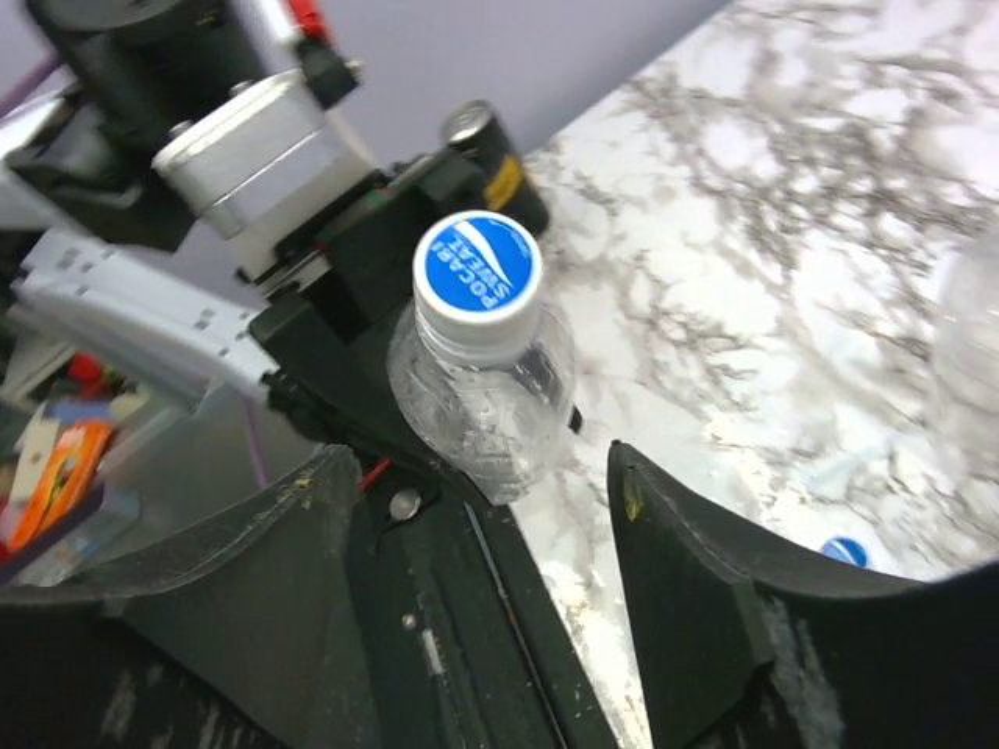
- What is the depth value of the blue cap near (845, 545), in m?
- around 0.371 m
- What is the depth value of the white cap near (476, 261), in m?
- around 0.141 m
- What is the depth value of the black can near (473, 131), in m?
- around 0.542 m
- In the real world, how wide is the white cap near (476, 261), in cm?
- around 2.9 cm
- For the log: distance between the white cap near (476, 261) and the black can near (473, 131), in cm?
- around 44.4 cm
